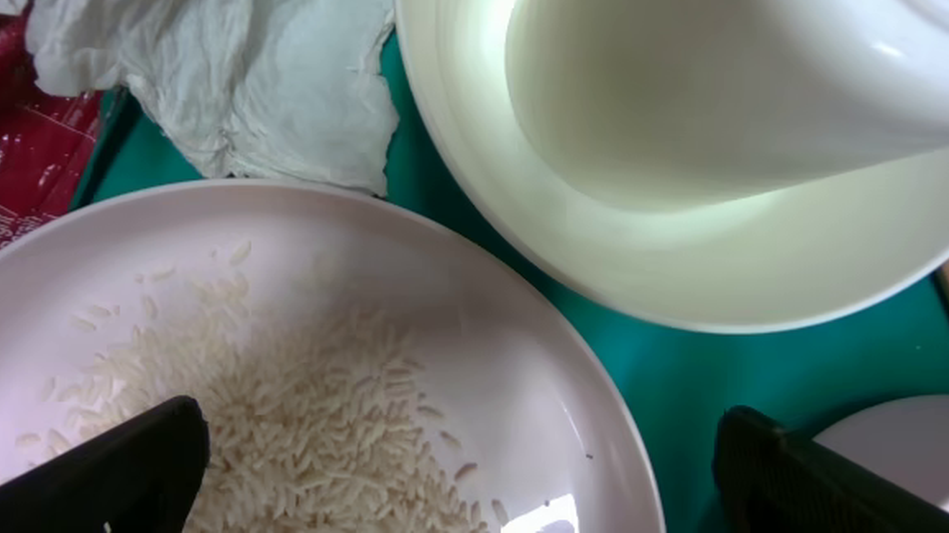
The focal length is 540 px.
Question: Is the shortest distance from the plate at column 518, row 384 to the gripper's pointing ray greater than 10 millimetres? Return a boolean.
Answer: true

Question: To bring the white napkin at column 237, row 30 to the plate at column 518, row 384, should the robot move it toward the left or the right side of the image?
Answer: right

Question: Is the gap between the gripper fingertips and the white cup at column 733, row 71 larger than 100 millimetres, measured in a straight line? Return a boolean.
Answer: false

Question: From the camera's point of view, does the plate at column 518, row 384 need to move closer or farther to get to the white cup?
Answer: closer

Question: Toward the plate at column 518, row 384 in the image: is the white napkin at column 237, row 30 moved up or down?
Answer: down

Question: The white napkin at column 237, row 30 stays put; to reach it, must the white cup move farther from the camera or closer to it?
Answer: farther

